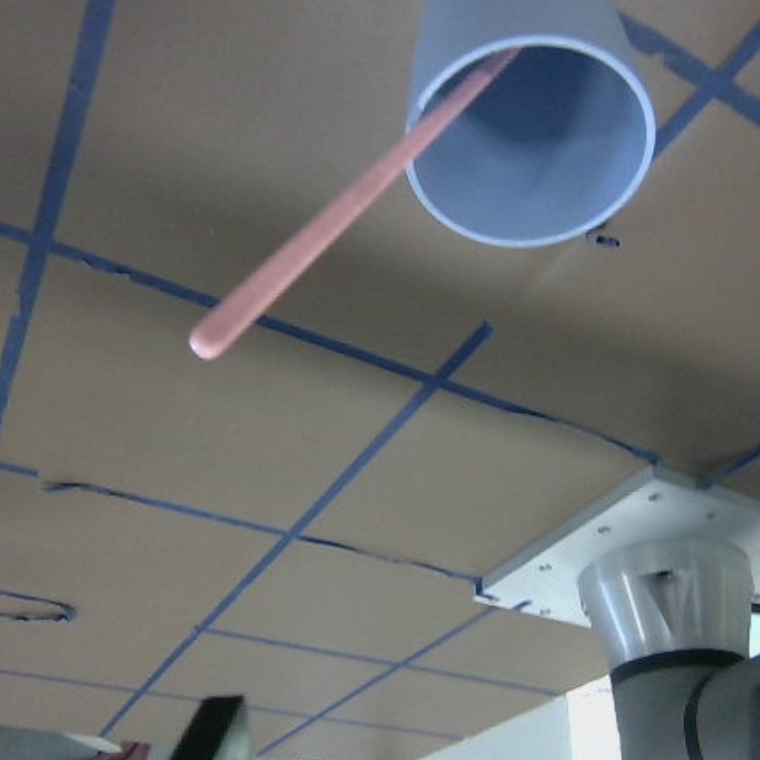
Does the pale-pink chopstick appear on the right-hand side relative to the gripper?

no

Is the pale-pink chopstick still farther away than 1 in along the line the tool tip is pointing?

yes

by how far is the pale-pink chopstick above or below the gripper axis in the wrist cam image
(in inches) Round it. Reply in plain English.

In the gripper's frame, the pale-pink chopstick sits relative to its pointing line, up or down, at 3 in up.

